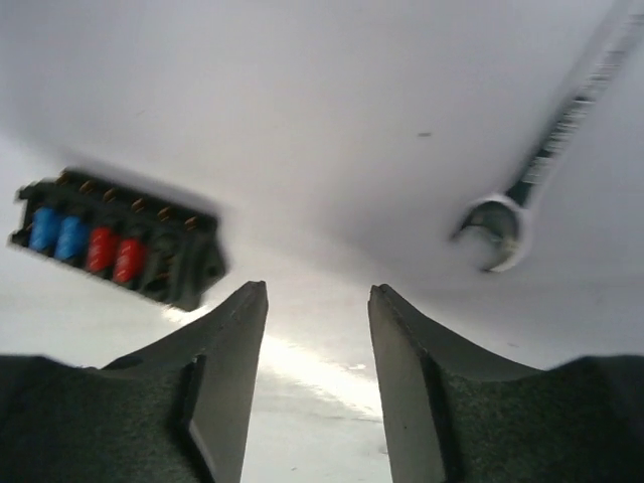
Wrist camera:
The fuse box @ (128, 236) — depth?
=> about 19 centimeters
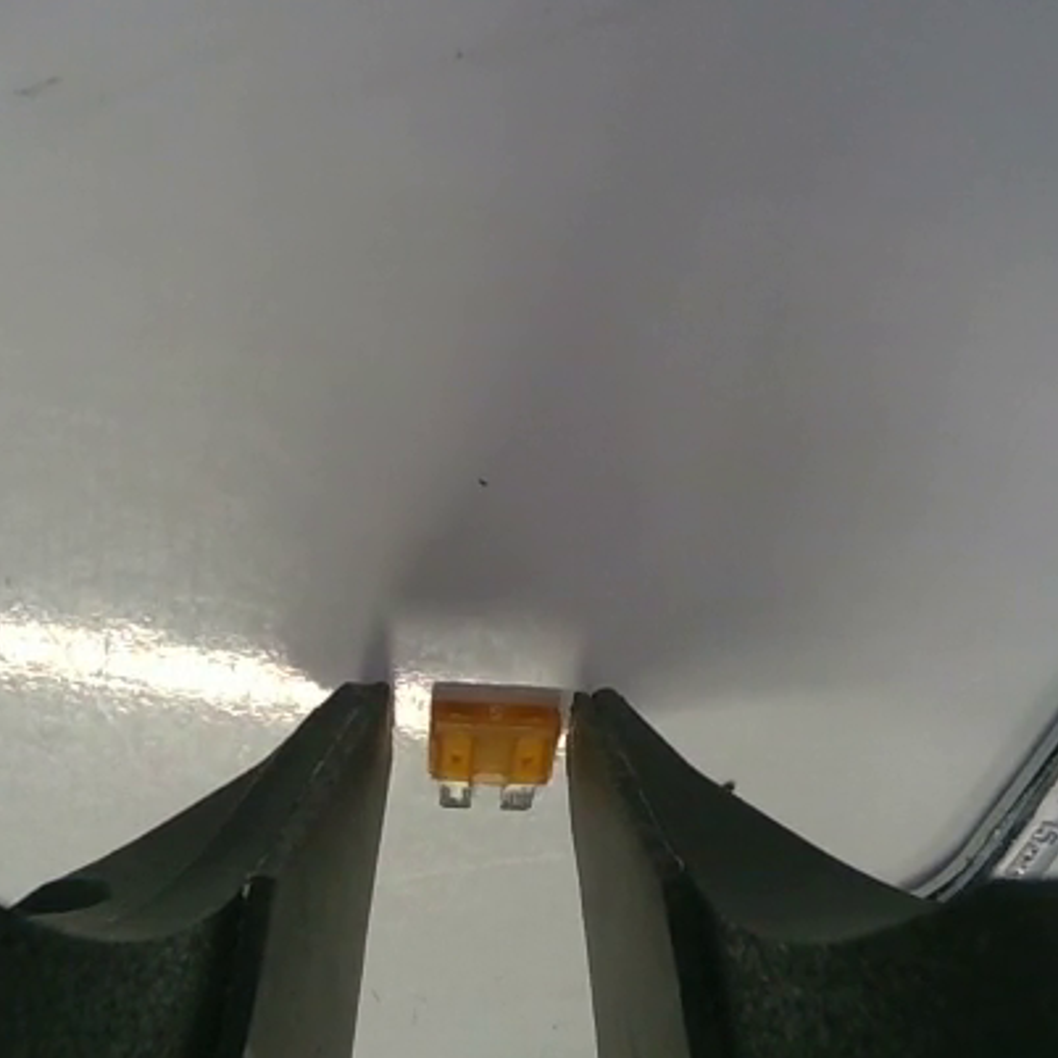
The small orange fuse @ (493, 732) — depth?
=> about 15 centimeters
